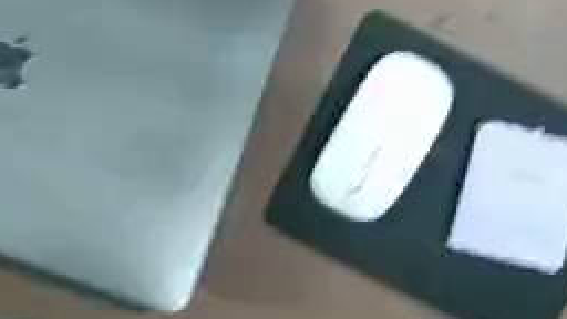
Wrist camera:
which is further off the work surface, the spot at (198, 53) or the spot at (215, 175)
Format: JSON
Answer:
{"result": "spot at (215, 175)"}
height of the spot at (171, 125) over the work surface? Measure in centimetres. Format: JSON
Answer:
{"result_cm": 6.3}
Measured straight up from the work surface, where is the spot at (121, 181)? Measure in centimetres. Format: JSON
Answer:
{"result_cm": 7.6}
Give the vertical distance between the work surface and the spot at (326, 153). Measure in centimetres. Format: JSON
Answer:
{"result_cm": 2.2}
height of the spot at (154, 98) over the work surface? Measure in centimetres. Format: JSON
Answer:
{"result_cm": 6.0}
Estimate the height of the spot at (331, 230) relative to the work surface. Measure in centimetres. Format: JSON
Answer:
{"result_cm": 0.0}
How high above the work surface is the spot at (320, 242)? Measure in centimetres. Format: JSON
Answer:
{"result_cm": 0.0}
